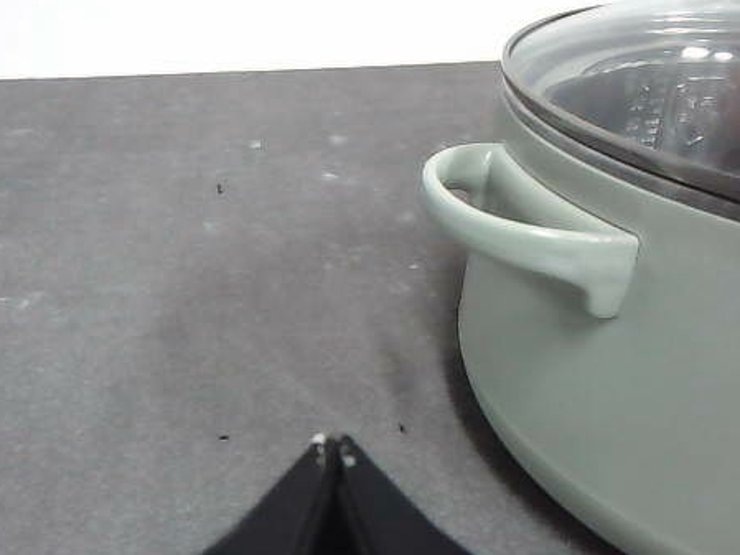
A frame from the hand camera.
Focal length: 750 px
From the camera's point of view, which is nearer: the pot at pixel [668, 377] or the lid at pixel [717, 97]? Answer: The pot
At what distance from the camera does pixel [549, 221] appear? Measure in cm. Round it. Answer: 22 centimetres
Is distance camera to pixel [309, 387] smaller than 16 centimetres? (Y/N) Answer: N
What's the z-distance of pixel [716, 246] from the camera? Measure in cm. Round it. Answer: 18 centimetres
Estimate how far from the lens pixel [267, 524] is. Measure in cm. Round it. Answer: 9 centimetres
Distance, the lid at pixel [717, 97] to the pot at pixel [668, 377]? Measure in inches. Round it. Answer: 7 inches
